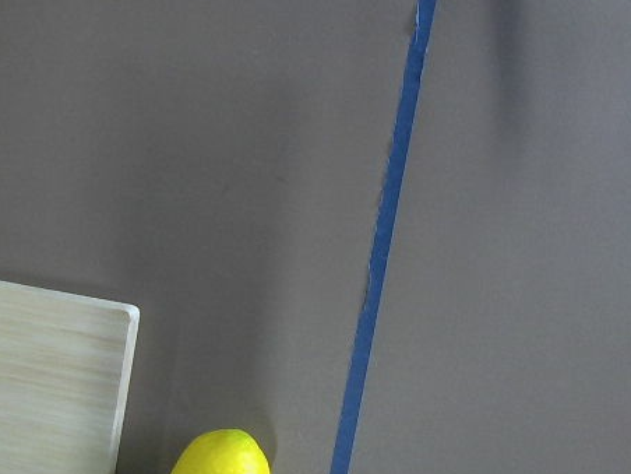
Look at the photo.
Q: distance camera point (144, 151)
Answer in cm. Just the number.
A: 37.2
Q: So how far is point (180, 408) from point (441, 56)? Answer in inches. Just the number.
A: 9.9
